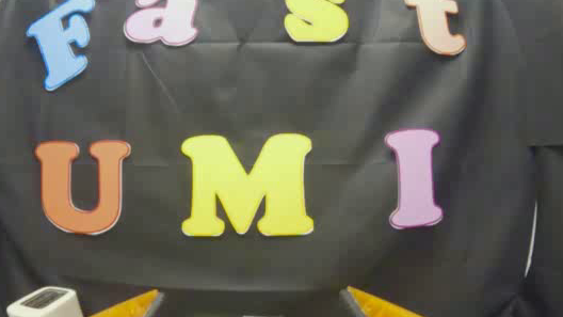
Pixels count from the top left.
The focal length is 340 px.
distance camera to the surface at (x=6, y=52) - 85.5 cm
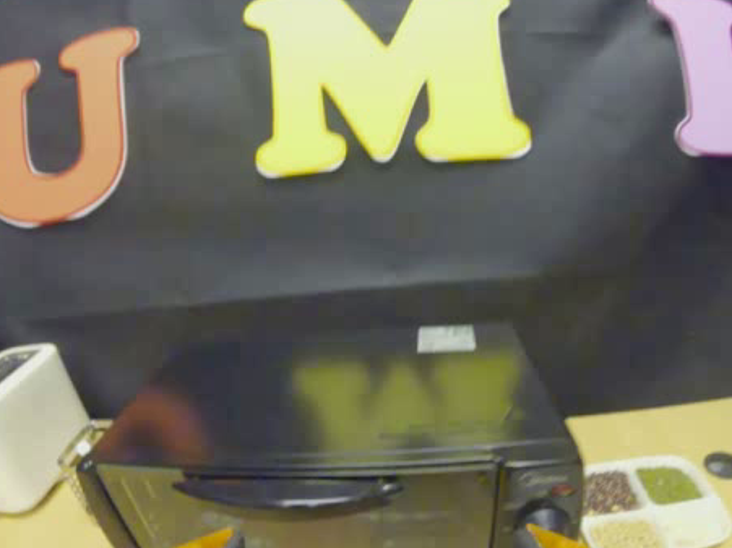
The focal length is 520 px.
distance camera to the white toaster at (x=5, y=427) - 47.6 cm
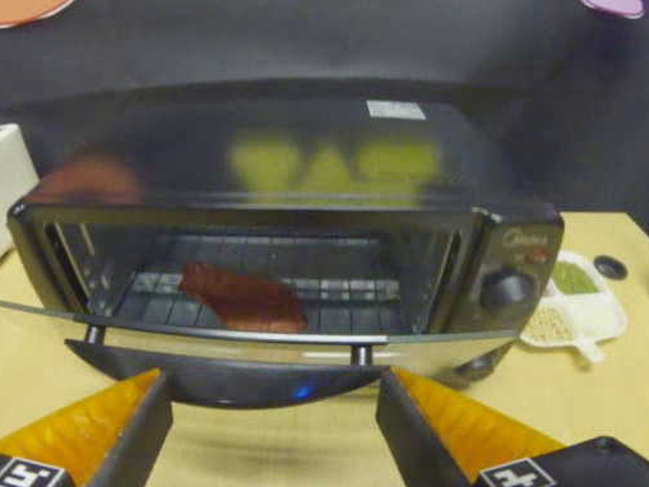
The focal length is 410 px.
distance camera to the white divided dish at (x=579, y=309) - 38.2 cm
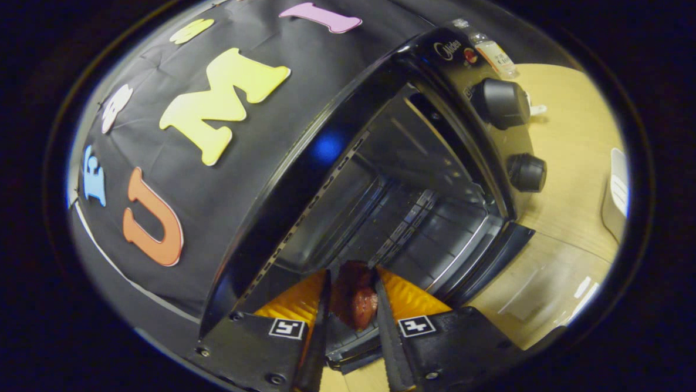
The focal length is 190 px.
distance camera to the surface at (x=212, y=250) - 40.8 cm
